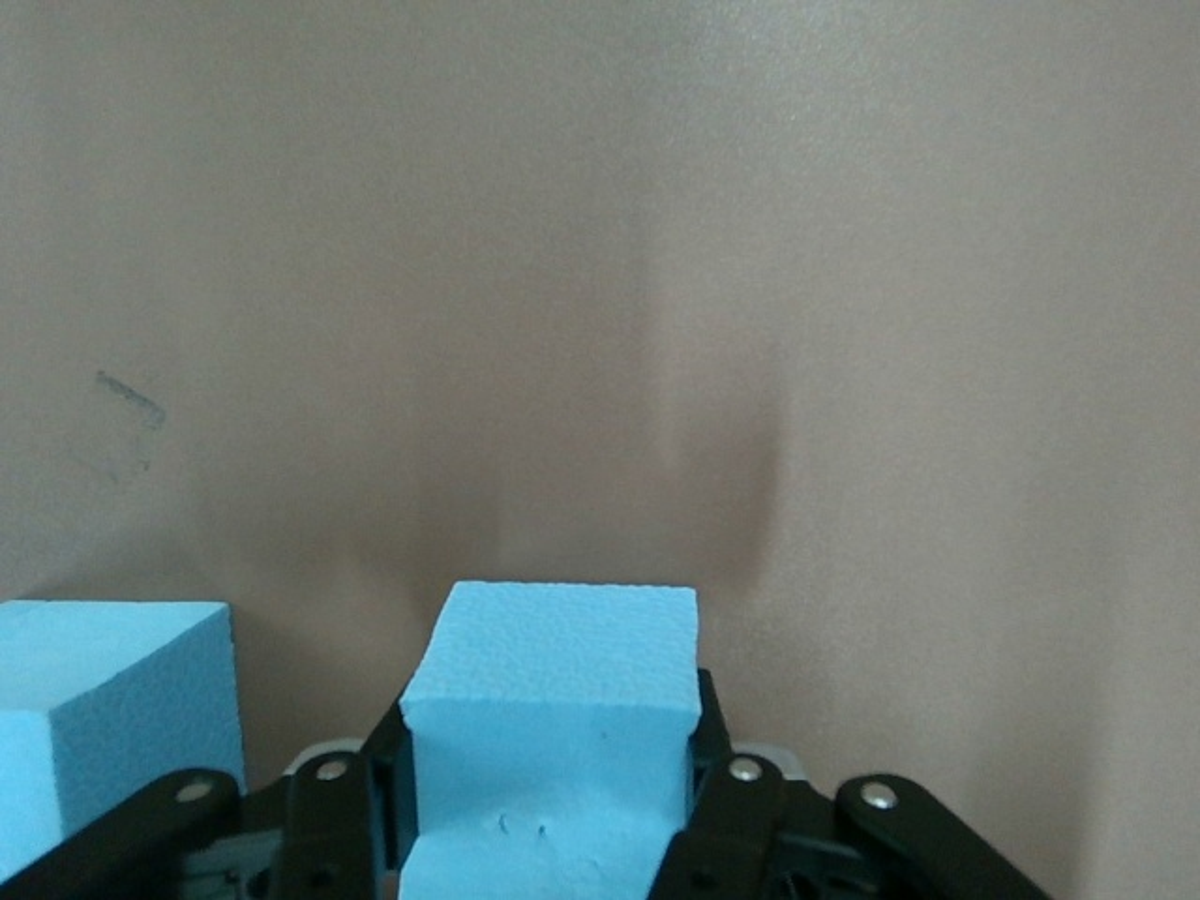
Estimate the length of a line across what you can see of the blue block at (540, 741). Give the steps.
True size ≈ 4.7 cm
Edges: (415, 741), (687, 741)
Size in the image = 687 − 415 = 272 px
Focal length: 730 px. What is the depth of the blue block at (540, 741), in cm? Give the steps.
Distance = focal length × true size / size in the image = 730 × 4.7 / 272 = 12.6 cm
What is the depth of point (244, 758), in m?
0.196
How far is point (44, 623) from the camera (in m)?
0.177
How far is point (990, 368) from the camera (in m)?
0.174
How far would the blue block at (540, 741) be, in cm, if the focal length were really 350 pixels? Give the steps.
Distance = focal length × true size / size in the image = 350 × 4.7 / 272 = 6.0 cm
